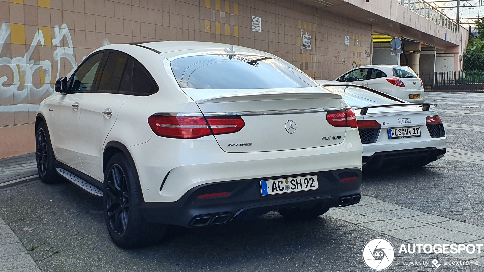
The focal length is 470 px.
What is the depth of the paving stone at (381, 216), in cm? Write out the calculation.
Edges: (366, 215), (399, 216)
Physical size ~ 31.9 cm
Size in the image = sqrt((399 - 366)**2 + (216 - 215)**2) = 33 px
Depth = focal length * physical size / size in the image = 470 * 31.9 / 33 = 454.3 cm
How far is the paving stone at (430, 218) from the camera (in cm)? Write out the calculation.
Edges: (409, 218), (450, 219)
Physical size ~ 39.5 cm
Size in the image = sqrt((450 - 409)**2 + (219 - 218)**2) = 41 px
Depth = focal length * physical size / size in the image = 470 * 39.5 / 41 = 452.8 cm
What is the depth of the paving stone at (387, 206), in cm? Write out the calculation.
Edges: (368, 206), (401, 206)
Physical size ~ 34.7 cm
Size in the image = 401 - 368 = 33 px
Depth = focal length * physical size / size in the image = 470 * 34.7 / 33 = 494.2 cm
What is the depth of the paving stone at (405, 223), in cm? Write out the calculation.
Edges: (385, 221), (426, 224)
Physical size ~ 37.2 cm
Size in the image = sqrt((426 - 385)**2 + (224 - 221)**2) = 41 px
Depth = focal length * physical size / size in the image = 470 * 37.2 / 41 = 426.4 cm
